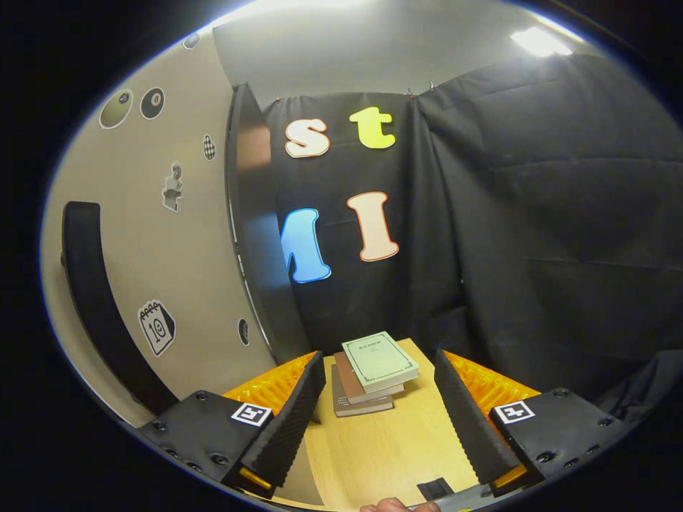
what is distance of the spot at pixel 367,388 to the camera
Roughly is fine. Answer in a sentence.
The distance between the lens and the spot at pixel 367,388 is 51 cm.

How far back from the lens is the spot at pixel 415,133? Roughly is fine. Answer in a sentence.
The camera sees the spot at pixel 415,133 at a depth of 86 cm.

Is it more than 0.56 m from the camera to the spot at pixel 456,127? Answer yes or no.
yes

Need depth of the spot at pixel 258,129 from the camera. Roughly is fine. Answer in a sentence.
The estimated depth of the spot at pixel 258,129 from the camera is 47 cm.

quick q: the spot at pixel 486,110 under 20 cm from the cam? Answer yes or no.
no

